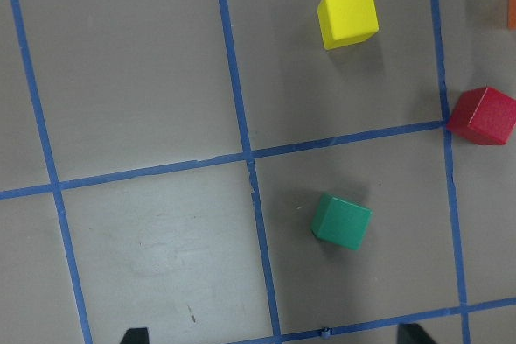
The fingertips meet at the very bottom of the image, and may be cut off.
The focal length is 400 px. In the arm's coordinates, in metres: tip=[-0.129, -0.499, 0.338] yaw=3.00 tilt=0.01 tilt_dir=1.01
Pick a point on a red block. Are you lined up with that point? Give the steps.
Red block: pixel (484, 115)
Going straight down, the gripper lands at: (249, 204)
Offset right in the picture ≈ 0.256 m
Offset up in the picture ≈ 0.104 m
Picture right, in the arm's axes = (cos(yaw), sin(yaw)) = (cos(3.00), sin(3.00)) = (-0.990, 0.141)
Picture up, in the arm's axes = (-sin(yaw), cos(yaw)) = (-0.141, -0.990)
Move = offset right · picture right + offset up · picture up = 0.256 · (-0.990, 0.141) + 0.104 · (-0.141, -0.990) = (-0.268, -0.067) m
Goal = tip + move = (-0.129, -0.499) + (-0.268, -0.067) = (-0.397, -0.566) m
Distance to move = √((-0.268)² + (-0.067)²) = 0.276 m
Lined up (within 0.02 m)? 0.276 ≥ 0.02, so no
